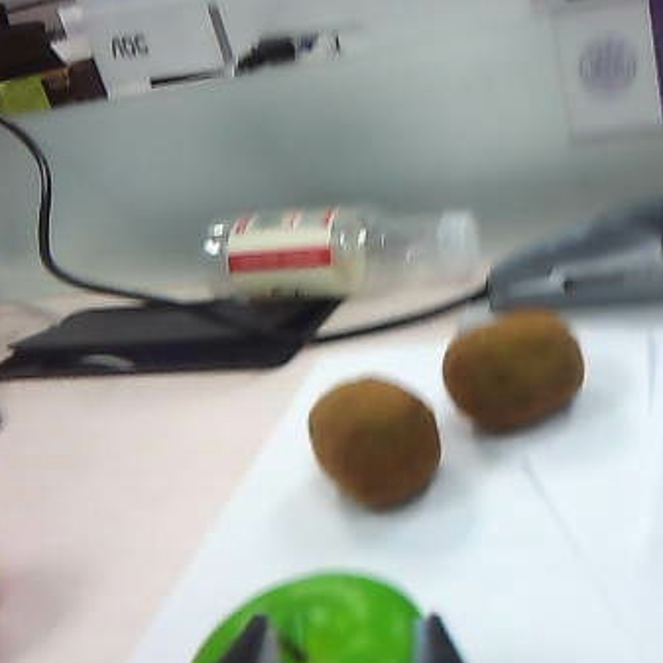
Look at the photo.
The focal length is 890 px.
What distance separates the kiwi near (372, 429) from the camera? Tell me briefly.
=> Looks like 40.2 cm.
What distance separates the apple near (343, 624) from the camera? Tell me briefly.
=> Looks like 26.0 cm.
How far should you strafe to line up with the apple near (343, 624)? Tell me briefly.
=> It comes to 1.9 cm to the left.
